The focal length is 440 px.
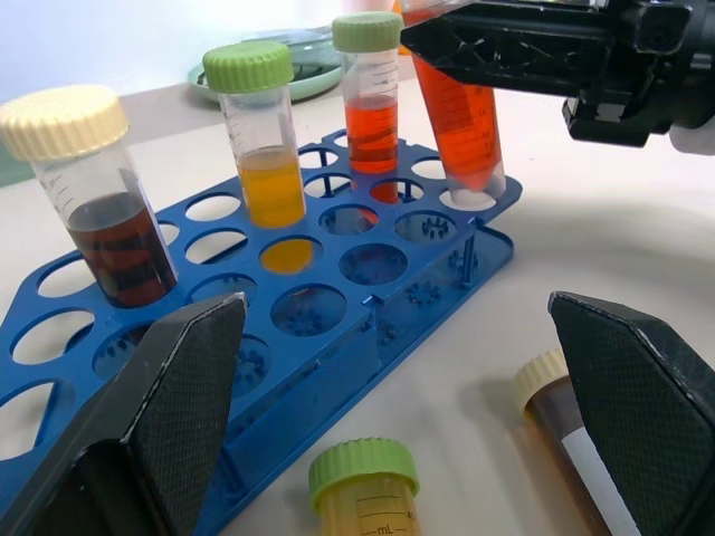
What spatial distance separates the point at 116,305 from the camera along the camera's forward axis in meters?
0.17

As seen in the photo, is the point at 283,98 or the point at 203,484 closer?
the point at 203,484

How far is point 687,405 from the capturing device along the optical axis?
6.2 cm

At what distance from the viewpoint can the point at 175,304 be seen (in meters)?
0.17

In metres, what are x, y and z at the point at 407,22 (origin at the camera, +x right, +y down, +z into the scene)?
(0.020, -0.103, 0.182)

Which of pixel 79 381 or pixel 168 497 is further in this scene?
pixel 79 381

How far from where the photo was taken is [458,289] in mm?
229

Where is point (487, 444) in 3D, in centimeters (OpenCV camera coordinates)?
(4.8, 6.5, 16.4)

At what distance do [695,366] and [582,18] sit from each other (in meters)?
0.14

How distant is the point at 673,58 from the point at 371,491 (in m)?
0.17

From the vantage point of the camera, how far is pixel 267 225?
217 mm

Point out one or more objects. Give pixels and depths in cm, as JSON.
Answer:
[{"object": "green cap", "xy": [366, 34], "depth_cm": 21.2}, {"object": "cream cap", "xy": [67, 123], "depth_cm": 12.7}]

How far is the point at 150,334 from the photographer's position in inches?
2.90

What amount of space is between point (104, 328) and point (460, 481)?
0.14 meters

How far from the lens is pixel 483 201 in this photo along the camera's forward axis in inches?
8.83

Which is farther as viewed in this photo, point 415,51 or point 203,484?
point 415,51

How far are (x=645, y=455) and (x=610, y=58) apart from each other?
0.14 m

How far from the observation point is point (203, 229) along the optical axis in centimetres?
21.6
